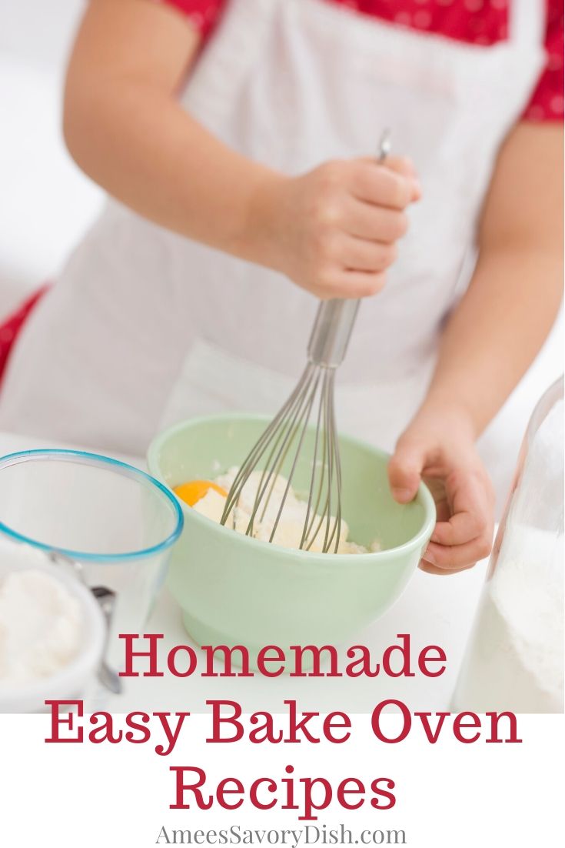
[request] the depth at the whisk handle at <337, 310>? Roughly is fine. Reply in plain English.
[reply] 74 cm.
[request] Find the real distance, not the image one, between the whisk at <299, 422> and the whisk handle at <337, 310>. Roughly is fine. Reply in plain English.
[reply] I get 8 cm.
[request] So how far away from us is the bowl rim at <274, 547> in this picture? Roughly is fine. Reply in plain English.
[reply] Roughly 67 cm.
[request] How far into the scene is the mint green mixing bowl at <277, 573>, counting from the camera? Roughly is fine. Reply in plain English.
[reply] About 67 cm from the camera.
[request] Can you tell how far the whisk at <299, 422> is from the camera? Roughly is fine. Reply in plain English.
[reply] Close to 79 cm.
[request] Between the point at <417, 599> and the mint green mixing bowl at <277, 573>, what's the distance? Roughly is fine. Reply in plain English.
[reply] It's about 17 cm.
[request] The point at <215, 653> is how far from the camera? Roughly is fine. Reply in plain English.
[reply] Somewhere near 73 cm.
